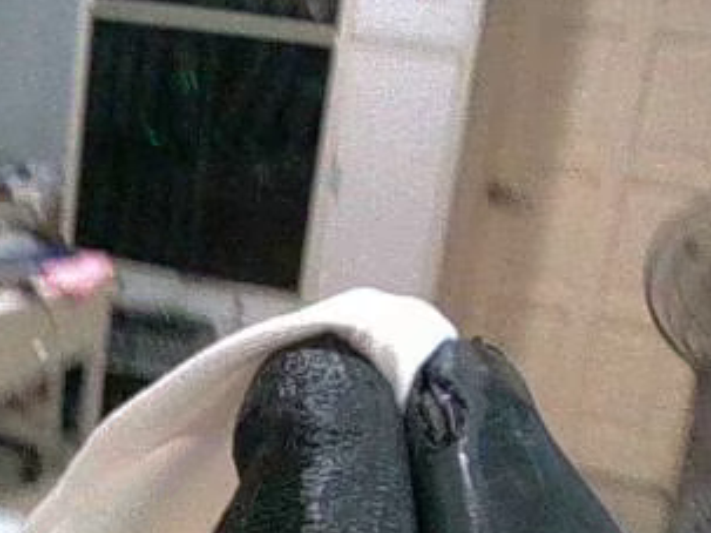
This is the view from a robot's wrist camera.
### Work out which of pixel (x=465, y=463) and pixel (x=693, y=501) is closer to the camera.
Pixel (x=465, y=463) is in front.

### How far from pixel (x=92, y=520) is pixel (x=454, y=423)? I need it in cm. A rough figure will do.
Roughly 6 centimeters.

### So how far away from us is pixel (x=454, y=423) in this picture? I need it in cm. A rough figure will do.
The camera is 8 centimeters from pixel (x=454, y=423).

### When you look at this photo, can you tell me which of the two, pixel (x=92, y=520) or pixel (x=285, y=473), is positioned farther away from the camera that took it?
Pixel (x=92, y=520) is deeper.

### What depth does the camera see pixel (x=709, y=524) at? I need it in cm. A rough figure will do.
Roughly 65 centimeters.

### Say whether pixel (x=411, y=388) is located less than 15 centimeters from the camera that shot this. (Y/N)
Y

